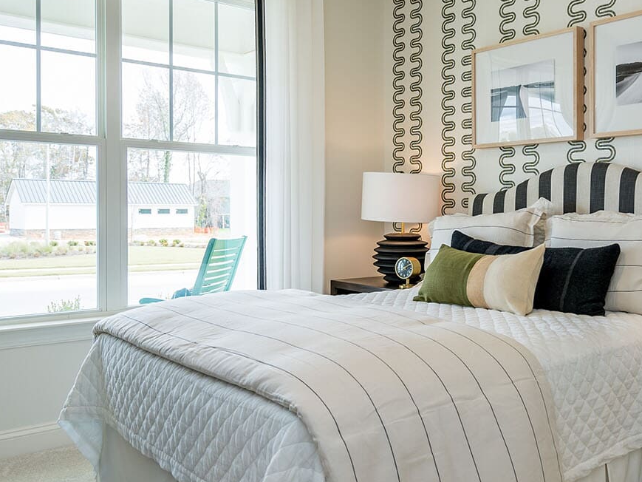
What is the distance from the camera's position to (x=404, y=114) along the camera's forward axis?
434 cm

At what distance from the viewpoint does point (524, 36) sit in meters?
3.49

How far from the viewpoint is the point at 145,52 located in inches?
148

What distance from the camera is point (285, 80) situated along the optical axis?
3988 mm

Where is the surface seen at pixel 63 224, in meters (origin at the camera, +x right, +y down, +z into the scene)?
(-1.24, -0.09, 3.57)

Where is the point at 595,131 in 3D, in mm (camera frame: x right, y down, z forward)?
(1339, -537, 3142)

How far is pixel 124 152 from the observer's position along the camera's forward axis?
369cm

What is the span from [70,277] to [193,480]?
2.01m

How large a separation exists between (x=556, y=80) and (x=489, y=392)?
2.19 metres

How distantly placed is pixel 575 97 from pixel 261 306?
1.90m

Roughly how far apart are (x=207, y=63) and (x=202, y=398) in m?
2.56

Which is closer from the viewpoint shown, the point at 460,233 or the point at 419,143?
the point at 460,233

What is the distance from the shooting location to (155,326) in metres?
2.32

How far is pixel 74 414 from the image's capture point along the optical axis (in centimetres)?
261

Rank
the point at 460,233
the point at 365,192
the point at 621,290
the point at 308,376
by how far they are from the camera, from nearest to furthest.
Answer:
the point at 308,376 < the point at 621,290 < the point at 460,233 < the point at 365,192

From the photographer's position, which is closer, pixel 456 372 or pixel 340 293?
pixel 456 372

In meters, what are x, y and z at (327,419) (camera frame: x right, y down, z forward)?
(0.02, 0.37, 1.44)

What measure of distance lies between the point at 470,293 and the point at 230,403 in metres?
1.29

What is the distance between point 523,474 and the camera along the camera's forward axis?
5.29 feet

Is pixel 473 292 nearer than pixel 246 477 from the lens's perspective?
No

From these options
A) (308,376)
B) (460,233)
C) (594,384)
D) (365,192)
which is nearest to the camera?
(308,376)

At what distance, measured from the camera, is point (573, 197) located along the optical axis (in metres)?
3.13

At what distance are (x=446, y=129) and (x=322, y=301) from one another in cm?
183
